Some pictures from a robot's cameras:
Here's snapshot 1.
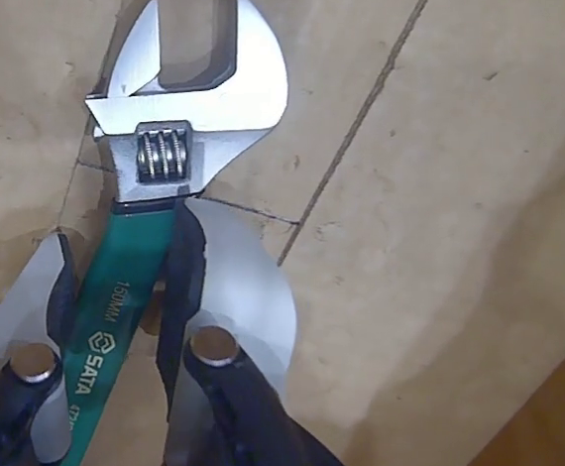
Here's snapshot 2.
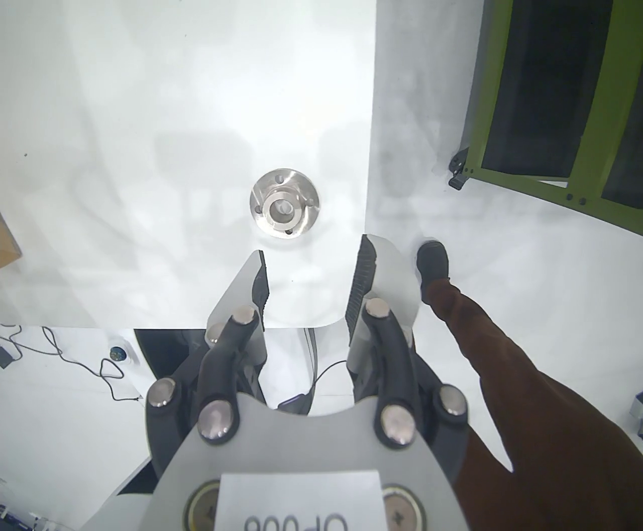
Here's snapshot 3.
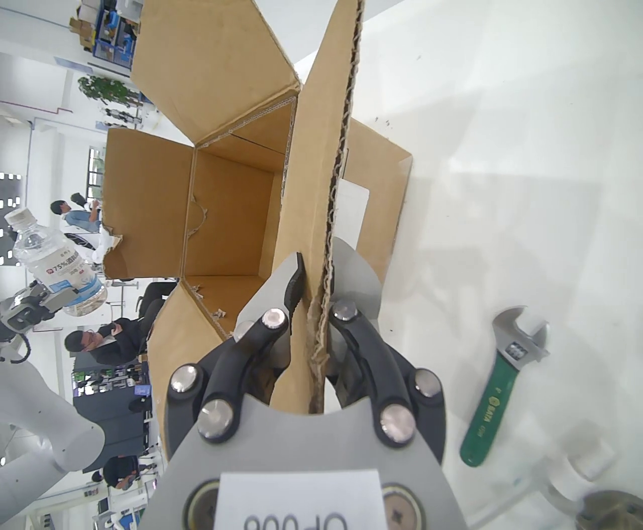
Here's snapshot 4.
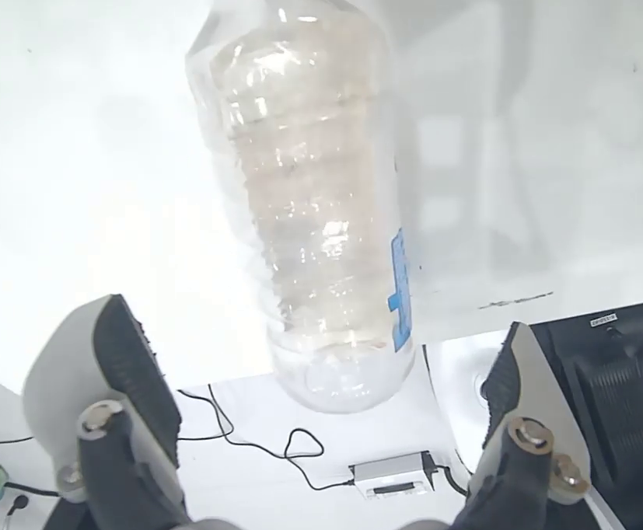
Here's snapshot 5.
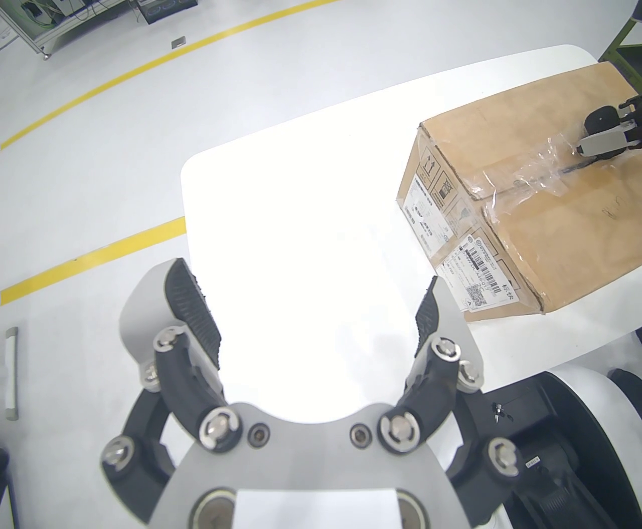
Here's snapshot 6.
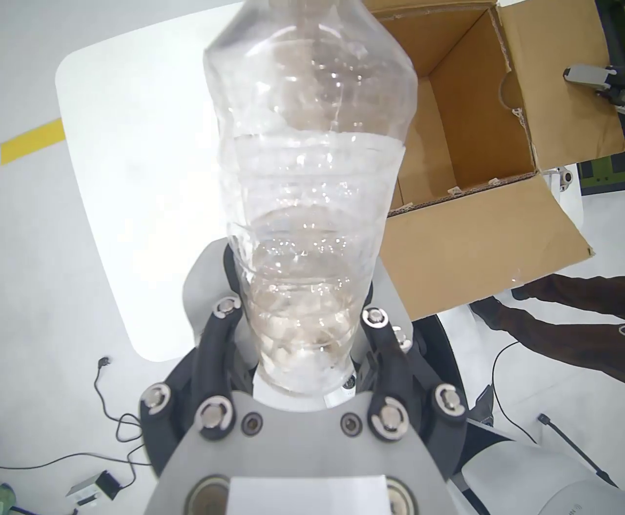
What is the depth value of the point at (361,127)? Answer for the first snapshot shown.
Along the camera's viewing axis, the point at (361,127) is 12.7 centimetres out.
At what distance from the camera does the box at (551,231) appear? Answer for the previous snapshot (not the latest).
The distance from the camera to the box at (551,231) is 22.2 centimetres.
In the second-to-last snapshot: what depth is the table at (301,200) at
The table at (301,200) sits 45.5 centimetres from the camera.
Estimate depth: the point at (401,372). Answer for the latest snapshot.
Measured from the camera, the point at (401,372) is 7.0 centimetres away.
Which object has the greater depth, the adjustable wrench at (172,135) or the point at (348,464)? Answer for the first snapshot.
Ranking the adjustable wrench at (172,135) and the point at (348,464) by depth, the farther comes out as the point at (348,464).
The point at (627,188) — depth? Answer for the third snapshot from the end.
The picture puts the point at (627,188) at a depth of 16.3 centimetres.
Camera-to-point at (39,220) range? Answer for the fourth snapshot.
The point at (39,220) is at a depth of 19.6 centimetres.
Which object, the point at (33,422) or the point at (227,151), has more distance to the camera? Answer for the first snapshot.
In terms of distance to the camera, between the point at (33,422) and the point at (227,151) the larger belongs to the point at (227,151).
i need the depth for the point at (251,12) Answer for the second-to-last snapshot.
The camera's distance to the point at (251,12) comes out to 168.9 centimetres.
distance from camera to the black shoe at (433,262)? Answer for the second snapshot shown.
In camera coordinates, the black shoe at (433,262) has a depth of 84.1 centimetres.
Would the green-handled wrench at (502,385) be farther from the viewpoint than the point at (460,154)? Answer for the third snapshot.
Nope.
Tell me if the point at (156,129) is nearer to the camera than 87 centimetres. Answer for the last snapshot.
Yep.
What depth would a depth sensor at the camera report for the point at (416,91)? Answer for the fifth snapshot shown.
The point at (416,91) sits 49.0 centimetres from the camera.
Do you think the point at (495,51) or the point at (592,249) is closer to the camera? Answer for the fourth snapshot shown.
From the camera's viewpoint, the closer of the point at (495,51) and the point at (592,249) is the point at (495,51).
